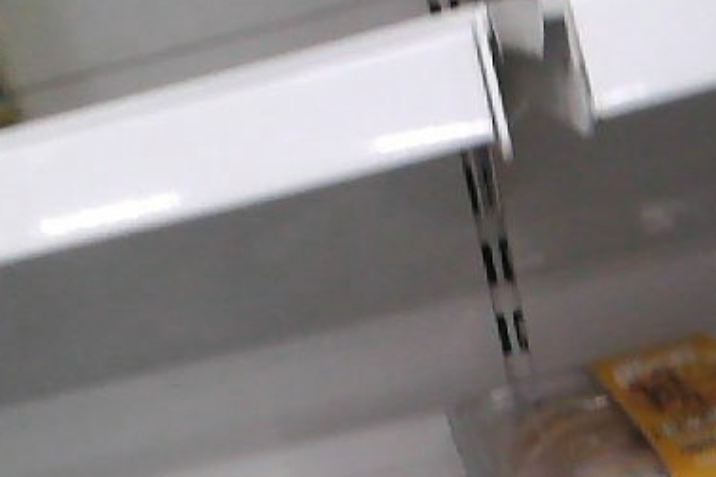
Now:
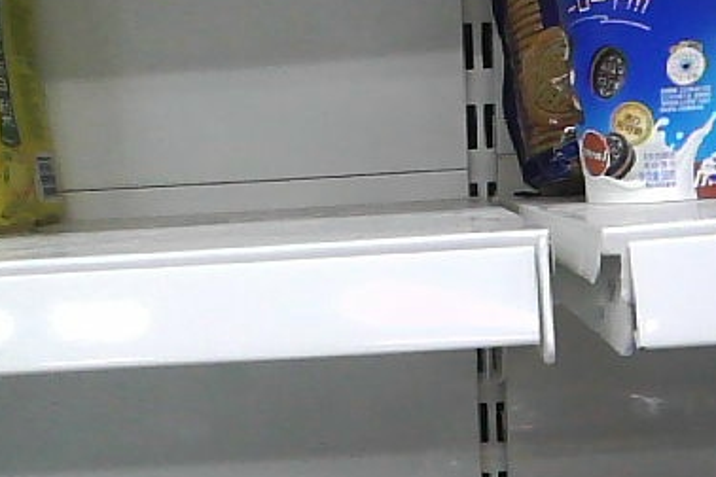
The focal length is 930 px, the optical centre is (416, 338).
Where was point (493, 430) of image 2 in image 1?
[500, 271]
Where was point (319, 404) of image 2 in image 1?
[317, 272]
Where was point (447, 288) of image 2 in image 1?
[386, 94]
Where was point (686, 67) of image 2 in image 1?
out of view
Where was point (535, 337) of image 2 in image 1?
[488, 133]
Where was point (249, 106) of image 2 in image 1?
out of view
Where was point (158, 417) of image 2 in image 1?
[158, 312]
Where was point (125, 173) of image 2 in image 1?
[70, 62]
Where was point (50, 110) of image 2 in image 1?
out of view
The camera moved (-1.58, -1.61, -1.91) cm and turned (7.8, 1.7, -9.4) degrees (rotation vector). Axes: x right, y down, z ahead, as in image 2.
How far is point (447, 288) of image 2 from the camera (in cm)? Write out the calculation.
In image 1: (386, 94)
Lens distortion: small
Without the rotation = (386, 94) rotated by (-7.8, -1.7, 9.4) degrees = (389, 221)
Disparity in y = 221 - 288 = -67 px
Pixels from centre = 221 - 338 = -117 px
Depth = (focal length * move down - pixels from centre * move ahead) / disparity = (930 * (-1.61) - (-117) * (-1.91)) / (-67) = (-1497.3 - 223.47) / (-67) = -1720.77 / (-67) = 25.7 cm
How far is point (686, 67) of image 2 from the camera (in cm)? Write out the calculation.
In image 1: out of view, so can't triangulate
Depth: about 35.0 cm
